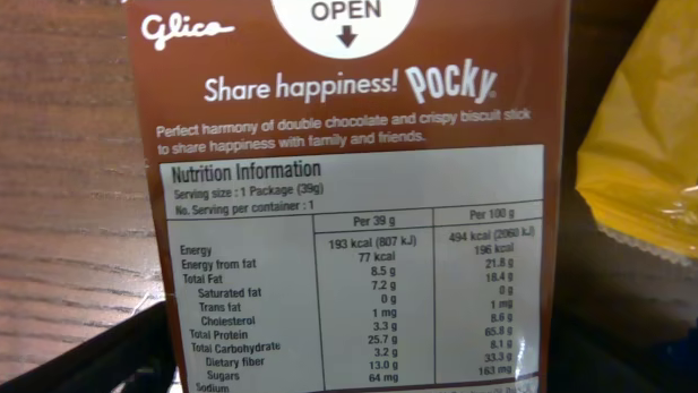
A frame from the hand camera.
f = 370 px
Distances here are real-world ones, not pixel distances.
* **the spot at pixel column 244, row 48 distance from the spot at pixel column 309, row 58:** 0.011 m.
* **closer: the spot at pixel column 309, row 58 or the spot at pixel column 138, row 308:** The spot at pixel column 309, row 58.
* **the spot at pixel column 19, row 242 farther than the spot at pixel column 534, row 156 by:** 0.030 m.
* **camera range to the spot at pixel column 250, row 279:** 0.068 m.
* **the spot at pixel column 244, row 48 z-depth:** 0.061 m.
